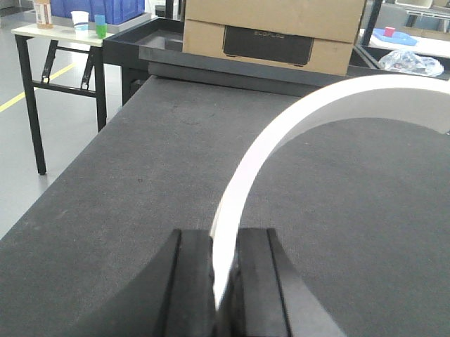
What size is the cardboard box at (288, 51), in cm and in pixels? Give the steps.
Actual size ≈ 45.6 cm
Edge pixels: (184, 36), (348, 60)
Size in pixels = √((348 − 184)² + (60 − 36)²) = 166 px
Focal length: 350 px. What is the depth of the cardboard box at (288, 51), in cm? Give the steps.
Depth = focal length × actual size ÷ size in pixels = 350 × 45.6 ÷ 166 = 96.1 cm
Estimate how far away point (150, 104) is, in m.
0.856
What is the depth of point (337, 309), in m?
0.401
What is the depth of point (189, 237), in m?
0.098
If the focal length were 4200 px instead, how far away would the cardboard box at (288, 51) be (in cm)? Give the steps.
Depth = focal length × actual size ÷ size in pixels = 4200 × 45.6 ÷ 166 = 1153.7 cm
